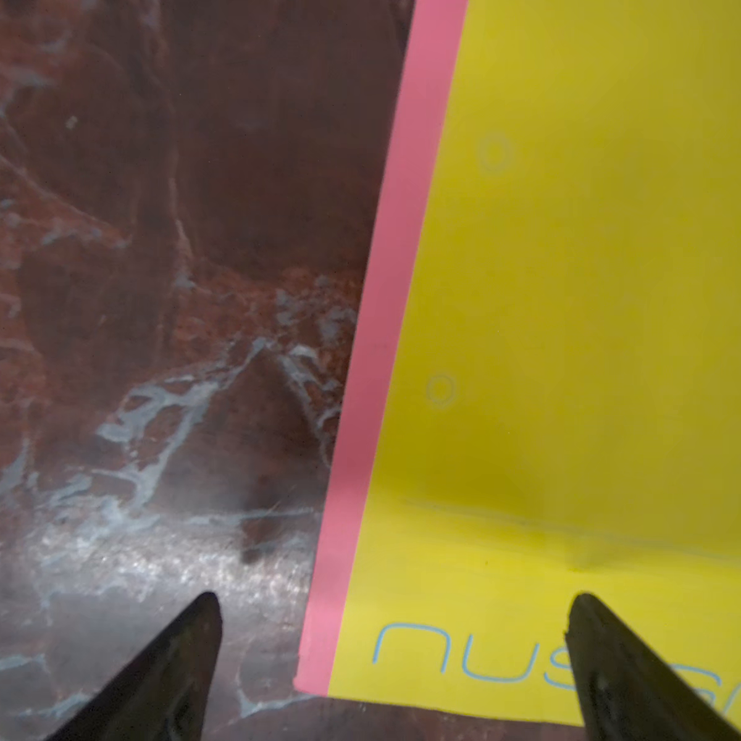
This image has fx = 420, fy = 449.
### In the approach direction, what's the distance between the fingertips and the yellow inner sheet at pixel (696, 384)?
1.1 in

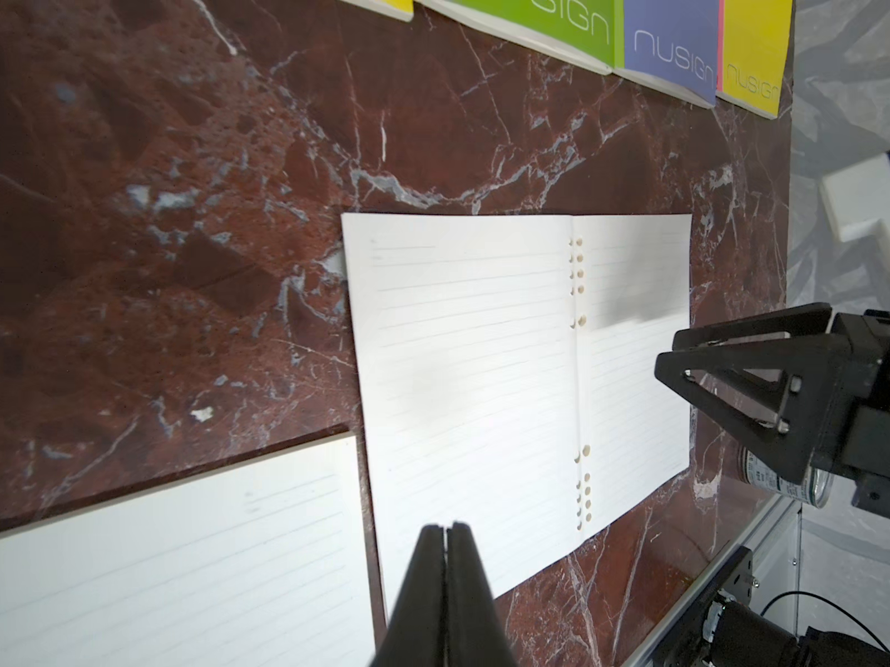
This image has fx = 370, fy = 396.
### In the approach direction, what's the distance between the fingertips and the green cover at pixel (577, 21)?
8.0 in

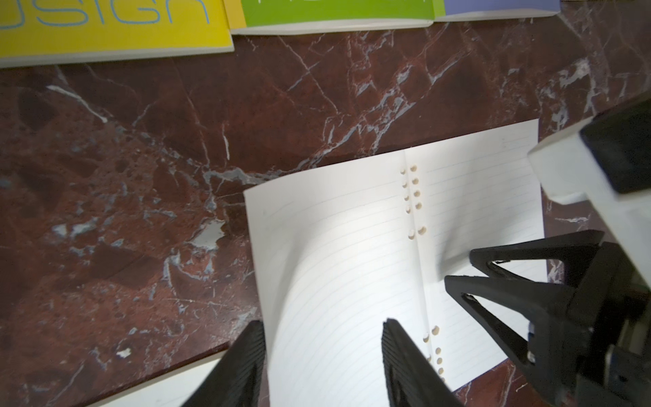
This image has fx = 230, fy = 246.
### In the approach direction, what's the distance between the fingertips and the yellow cover at pixel (134, 21)?
3.2 in

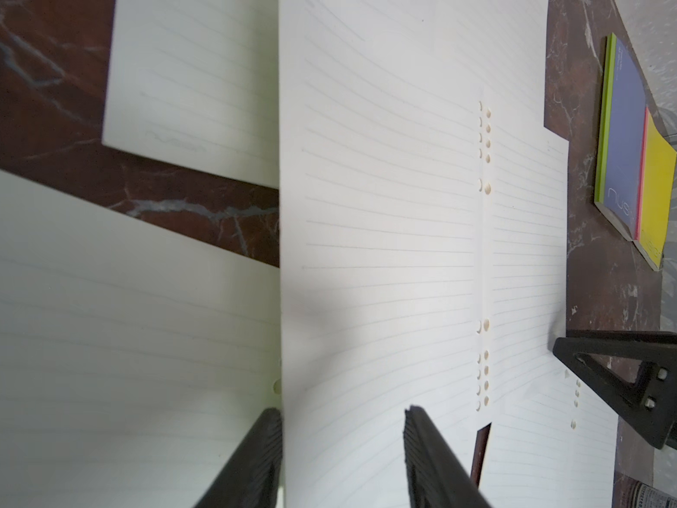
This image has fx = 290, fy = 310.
### In the approach direction, what's the distance between the fingertips and the notebook at pixel (105, 328)?
0.3 in

